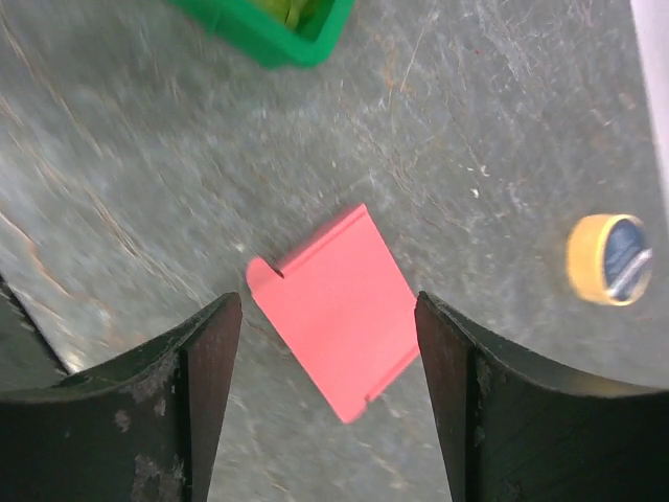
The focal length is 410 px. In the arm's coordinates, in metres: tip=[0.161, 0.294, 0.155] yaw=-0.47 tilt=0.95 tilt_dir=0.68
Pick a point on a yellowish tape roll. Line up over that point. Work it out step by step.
Yellowish tape roll: pixel (609, 253)
Spot straight below the gripper: (218, 270)
Error right in the image ~ 0.409 m
Error up in the image ~ 0.000 m
Image right, in the arm's axes = (cos(yaw), sin(yaw)) = (cos(-0.47), sin(-0.47)) = (0.892, -0.453)
Image up, in the arm's axes = (-sin(yaw), cos(yaw)) = (0.453, 0.892)
Move = error right * image right + error up * image up = 0.409 * (0.892, -0.453) + 0.000 * (0.453, 0.892) = (0.365, -0.185) m
New position = tip + move = (0.161, 0.294) + (0.365, -0.185) = (0.526, 0.109) m
Distance to move = sqrt(0.365**2 + (-0.185)**2) = 0.409 m
Lined up already (within 0.02 m)? 0.409 >= 0.02, so no
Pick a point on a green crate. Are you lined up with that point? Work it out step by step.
Green crate: pixel (254, 31)
Spot straight below the gripper: (218, 270)
Error right in the image ~ 0.005 m
Error up in the image ~ 0.135 m
Image right, in the arm's axes = (cos(yaw), sin(yaw)) = (cos(-0.47), sin(-0.47)) = (0.892, -0.453)
Image up, in the arm's axes = (-sin(yaw), cos(yaw)) = (0.453, 0.892)
Move = error right * image right + error up * image up = 0.005 * (0.892, -0.453) + 0.135 * (0.453, 0.892) = (0.066, 0.118) m
New position = tip + move = (0.161, 0.294) + (0.066, 0.118) = (0.227, 0.412) m
Distance to move = sqrt(0.066**2 + 0.118**2) = 0.135 m
Lined up (within 0.02 m)? 0.135 >= 0.02, so no
